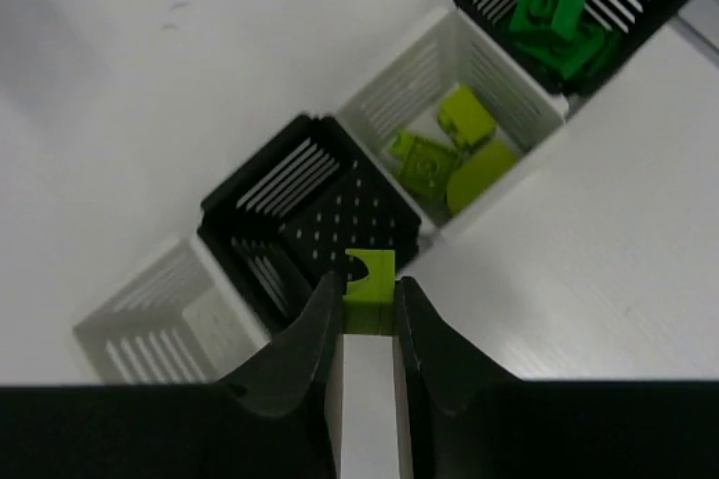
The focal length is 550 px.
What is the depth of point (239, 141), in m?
0.372
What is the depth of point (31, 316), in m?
0.382
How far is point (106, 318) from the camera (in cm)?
27.7
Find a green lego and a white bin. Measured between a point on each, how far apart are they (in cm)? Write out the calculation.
Green lego: pixel (463, 118), depth ≈ 31.6 cm
White bin: pixel (174, 325), depth ≈ 34.8 cm
Difference in the image plane ≈ 22.1 cm
Depth difference = 34.8 - 31.6 = 3.2 cm
Distance = sqrt(difference in the image plane^2 + depth difference^2) = sqrt(22.1^2 + 3.2^2) = 22.3 cm
